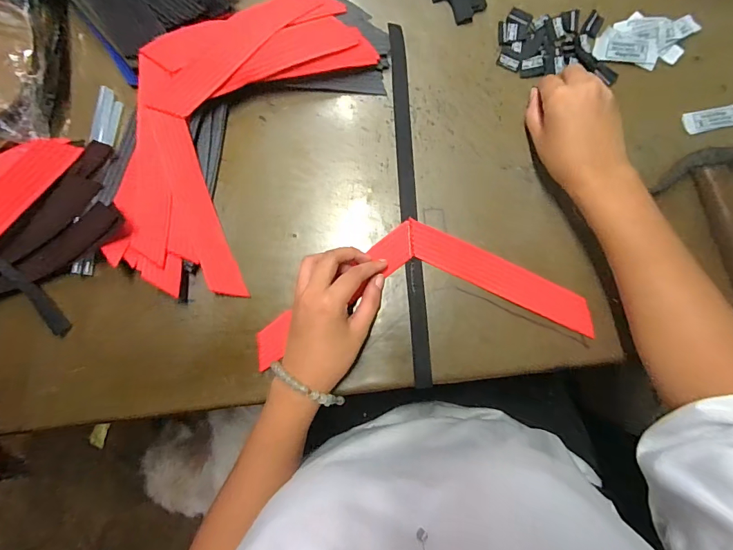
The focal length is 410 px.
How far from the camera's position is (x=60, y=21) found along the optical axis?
0.433 m

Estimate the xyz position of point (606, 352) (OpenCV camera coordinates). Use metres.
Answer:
(0.224, 0.072, 0.381)

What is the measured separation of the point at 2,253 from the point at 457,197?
0.444 metres

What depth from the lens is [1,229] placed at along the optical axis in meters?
0.392

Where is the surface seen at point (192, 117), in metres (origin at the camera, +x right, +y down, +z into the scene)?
(-0.169, -0.152, 0.397)

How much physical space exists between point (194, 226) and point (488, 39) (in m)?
0.357

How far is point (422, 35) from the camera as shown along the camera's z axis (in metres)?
0.428

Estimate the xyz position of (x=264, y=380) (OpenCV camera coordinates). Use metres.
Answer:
(-0.097, 0.100, 0.391)

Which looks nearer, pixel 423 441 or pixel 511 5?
pixel 423 441

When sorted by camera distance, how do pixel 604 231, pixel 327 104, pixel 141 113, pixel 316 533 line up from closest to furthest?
pixel 316 533, pixel 604 231, pixel 141 113, pixel 327 104

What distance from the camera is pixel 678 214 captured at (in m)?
0.408

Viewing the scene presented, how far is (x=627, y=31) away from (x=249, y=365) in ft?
1.649

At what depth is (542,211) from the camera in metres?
0.401

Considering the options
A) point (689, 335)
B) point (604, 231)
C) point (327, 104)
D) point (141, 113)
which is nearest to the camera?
point (689, 335)

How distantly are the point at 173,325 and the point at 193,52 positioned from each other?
26.1 cm

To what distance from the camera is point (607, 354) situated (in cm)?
38.1

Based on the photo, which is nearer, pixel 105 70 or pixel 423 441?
pixel 423 441

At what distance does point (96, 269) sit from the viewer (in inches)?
16.05

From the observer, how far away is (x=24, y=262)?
15.67 inches

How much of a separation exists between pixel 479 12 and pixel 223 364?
444 mm

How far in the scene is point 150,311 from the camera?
0.403 meters

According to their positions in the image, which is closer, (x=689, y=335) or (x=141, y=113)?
(x=689, y=335)

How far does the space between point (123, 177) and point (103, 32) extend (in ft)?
0.513
